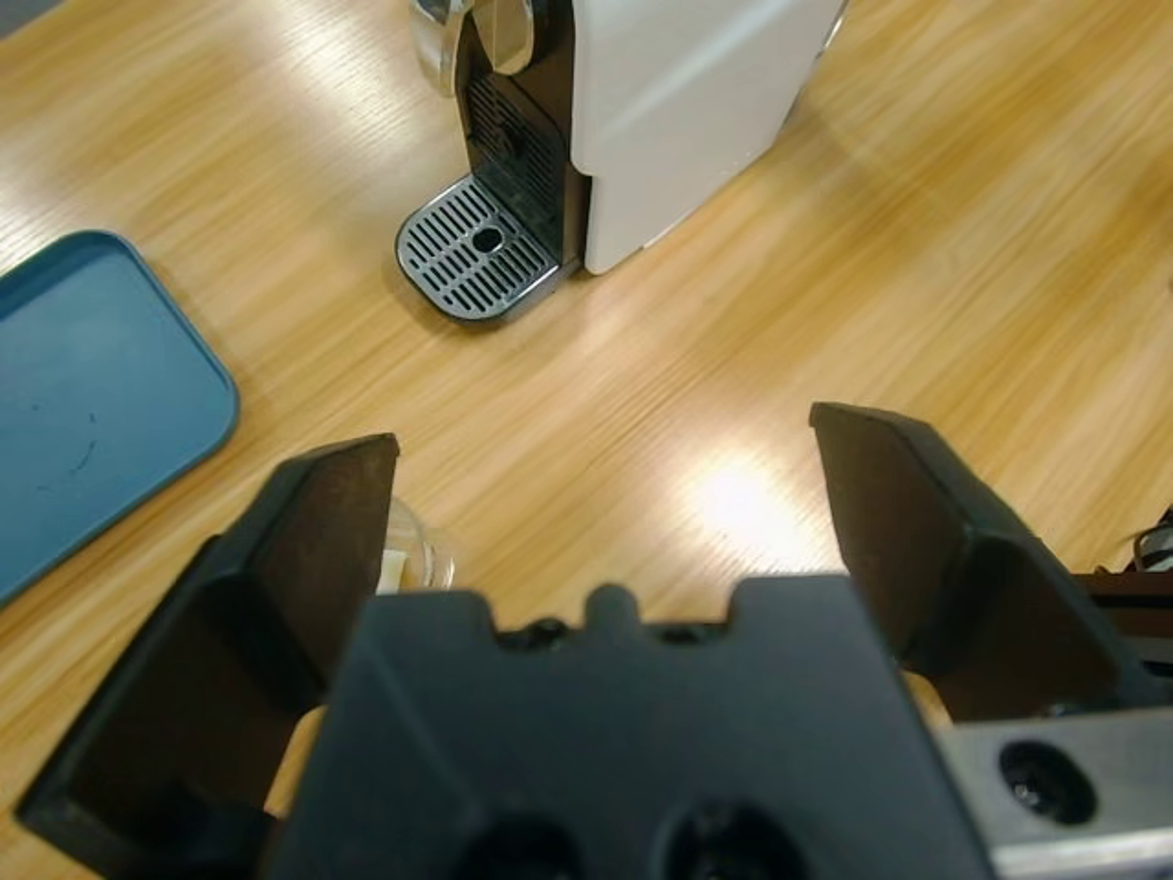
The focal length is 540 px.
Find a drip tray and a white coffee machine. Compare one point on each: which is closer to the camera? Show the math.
Drip tray: pixel (466, 248), depth: about 32.8 cm
White coffee machine: pixel (613, 110), depth: about 22.8 cm
Comparison: 22.8 < 32.8
Closer to the camera: white coffee machine
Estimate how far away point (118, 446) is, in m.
0.31
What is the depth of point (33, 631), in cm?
29.0
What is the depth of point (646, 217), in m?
0.33
